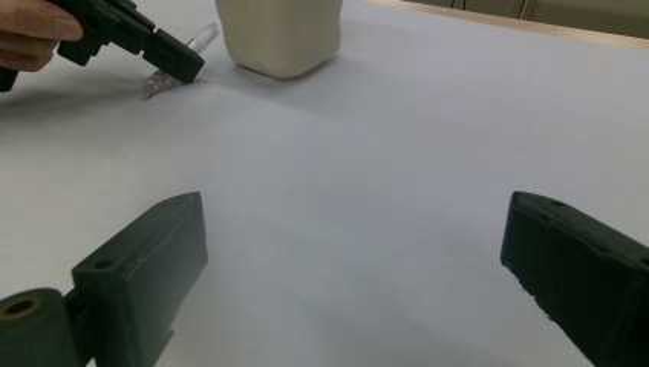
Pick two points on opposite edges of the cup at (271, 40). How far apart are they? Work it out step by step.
Real span ≈ 9.5 cm
Edges: (224, 40), (340, 40)
Span in pixels = 340 − 224 = 116 px
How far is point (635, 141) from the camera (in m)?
0.203
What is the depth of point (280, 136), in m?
0.215
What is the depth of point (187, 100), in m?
0.251
